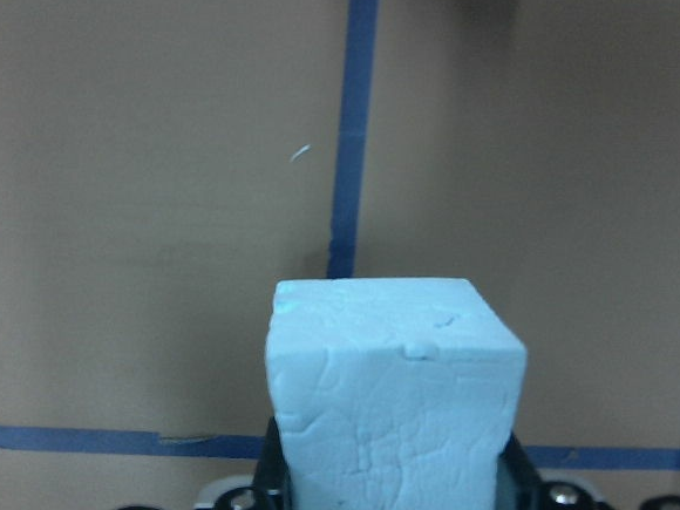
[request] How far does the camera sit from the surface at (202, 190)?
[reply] 19.4 cm
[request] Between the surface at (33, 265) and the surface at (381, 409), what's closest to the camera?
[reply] the surface at (381, 409)
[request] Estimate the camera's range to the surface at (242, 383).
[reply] 21.0 cm
